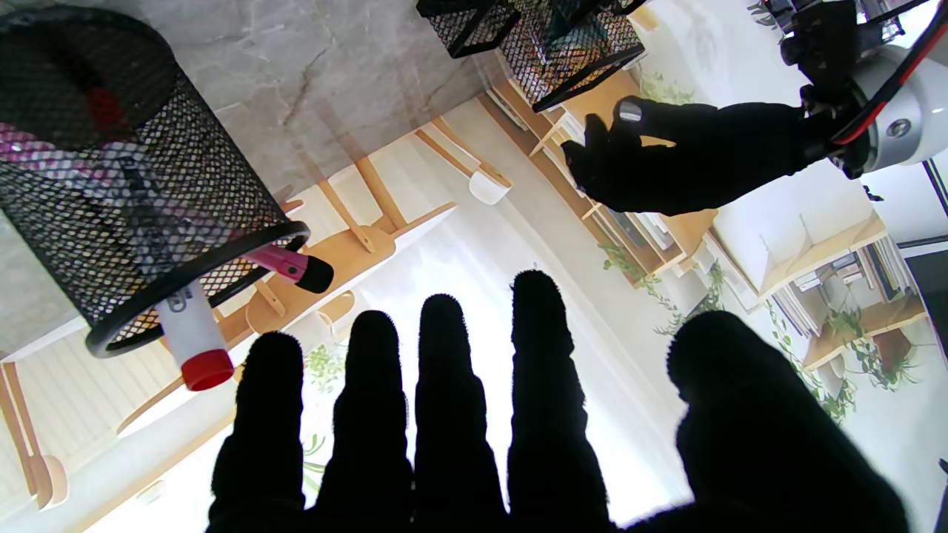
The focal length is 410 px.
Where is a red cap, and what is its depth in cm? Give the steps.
Pixel: (209, 367)
Opposite edges: (200, 353), (214, 386)
Apparent span = sqrt((214 - 200)**2 + (386 - 353)**2) = 36 px
Physical span ~ 1.1 cm
Depth = focal length * physical span / apparent span = 410 * 1.1 / 36 = 12.5 cm
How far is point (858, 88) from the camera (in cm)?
24.7
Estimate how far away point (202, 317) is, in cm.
12.7
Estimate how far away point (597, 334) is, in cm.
49.6
